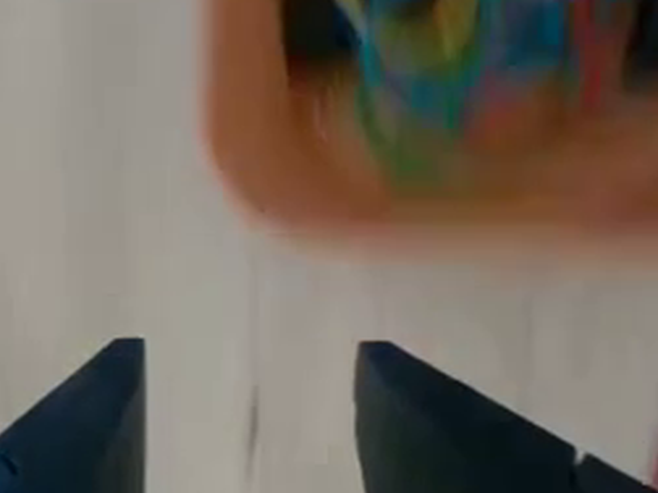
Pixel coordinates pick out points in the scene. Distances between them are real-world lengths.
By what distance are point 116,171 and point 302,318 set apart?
8.7 cm

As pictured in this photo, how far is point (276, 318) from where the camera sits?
30.3cm

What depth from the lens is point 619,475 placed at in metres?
0.08

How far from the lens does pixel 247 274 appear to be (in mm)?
304

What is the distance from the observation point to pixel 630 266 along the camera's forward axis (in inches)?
11.33

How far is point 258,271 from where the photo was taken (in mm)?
303

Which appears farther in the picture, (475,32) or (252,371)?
(252,371)

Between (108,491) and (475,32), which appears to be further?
(475,32)

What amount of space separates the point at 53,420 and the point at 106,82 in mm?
252

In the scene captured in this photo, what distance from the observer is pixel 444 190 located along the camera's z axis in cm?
28.9

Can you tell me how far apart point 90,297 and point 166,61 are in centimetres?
9.3

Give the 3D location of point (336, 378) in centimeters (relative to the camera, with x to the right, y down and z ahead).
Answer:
(0.1, 4.6, 30.1)

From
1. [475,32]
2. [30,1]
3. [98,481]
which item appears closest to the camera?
[98,481]

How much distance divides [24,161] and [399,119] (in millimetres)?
143

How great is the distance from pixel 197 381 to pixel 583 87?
15.9 cm

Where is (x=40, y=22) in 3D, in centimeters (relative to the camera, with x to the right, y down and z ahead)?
(-11.0, -8.7, 31.1)

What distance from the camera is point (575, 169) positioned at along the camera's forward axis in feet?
0.93

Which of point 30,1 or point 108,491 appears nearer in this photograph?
point 108,491

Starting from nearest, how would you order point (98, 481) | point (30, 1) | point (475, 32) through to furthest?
point (98, 481), point (475, 32), point (30, 1)

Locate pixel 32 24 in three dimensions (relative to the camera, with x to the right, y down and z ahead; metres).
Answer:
(-0.114, -0.086, 0.312)

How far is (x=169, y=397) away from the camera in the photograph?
31.0 cm

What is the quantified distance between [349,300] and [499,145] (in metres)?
0.07

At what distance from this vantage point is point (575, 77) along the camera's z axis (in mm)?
269
